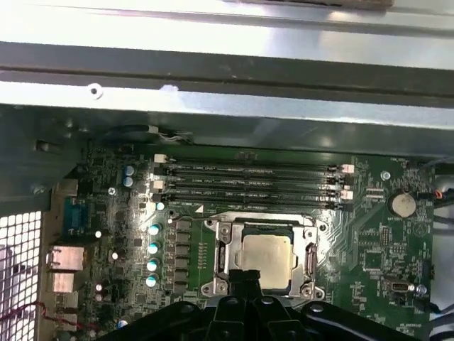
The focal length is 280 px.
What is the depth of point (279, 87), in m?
0.087
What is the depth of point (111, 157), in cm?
23.3
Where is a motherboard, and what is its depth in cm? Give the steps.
Pixel: (333, 227)
Endpoints: (64, 242), (431, 242)
Apparent size = 431 − 64 = 367 px
Physical size ≈ 29.7 cm
Distance from the camera = focal length × physical size ÷ apparent size = 280 × 29.7 ÷ 367 = 22.7 cm
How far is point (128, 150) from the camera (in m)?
0.233
